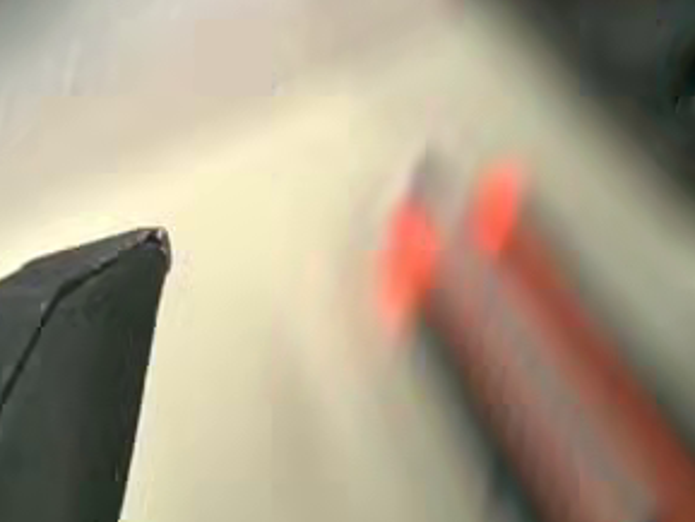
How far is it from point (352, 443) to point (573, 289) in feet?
0.155

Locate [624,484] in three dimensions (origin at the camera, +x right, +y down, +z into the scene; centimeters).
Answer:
(3.9, 3.1, 13.2)

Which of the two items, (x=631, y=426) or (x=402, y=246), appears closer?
(x=631, y=426)

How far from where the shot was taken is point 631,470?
0.460 ft

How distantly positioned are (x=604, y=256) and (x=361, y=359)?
0.048m

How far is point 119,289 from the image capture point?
0.304 ft

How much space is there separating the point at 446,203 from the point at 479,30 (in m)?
0.060

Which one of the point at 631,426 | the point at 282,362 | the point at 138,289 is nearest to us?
the point at 138,289

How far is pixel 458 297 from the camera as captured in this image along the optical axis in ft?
0.535

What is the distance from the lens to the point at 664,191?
17.6cm

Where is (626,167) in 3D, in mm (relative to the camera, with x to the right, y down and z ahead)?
(55, -19, 184)

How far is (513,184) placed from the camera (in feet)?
0.614

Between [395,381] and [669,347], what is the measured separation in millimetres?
48

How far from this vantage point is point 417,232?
0.183 meters

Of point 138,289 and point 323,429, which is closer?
point 138,289

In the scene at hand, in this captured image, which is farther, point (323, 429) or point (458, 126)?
point (458, 126)

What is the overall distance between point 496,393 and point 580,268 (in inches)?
1.35

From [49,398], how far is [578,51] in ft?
0.456

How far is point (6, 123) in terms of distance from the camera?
25.2cm

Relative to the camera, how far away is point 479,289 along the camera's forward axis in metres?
0.163

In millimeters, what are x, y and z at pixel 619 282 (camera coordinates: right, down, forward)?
(48, 4, 167)

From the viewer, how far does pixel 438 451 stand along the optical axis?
6.31 inches

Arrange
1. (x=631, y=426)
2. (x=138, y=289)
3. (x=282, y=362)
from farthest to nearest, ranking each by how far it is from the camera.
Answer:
(x=282, y=362) > (x=631, y=426) > (x=138, y=289)
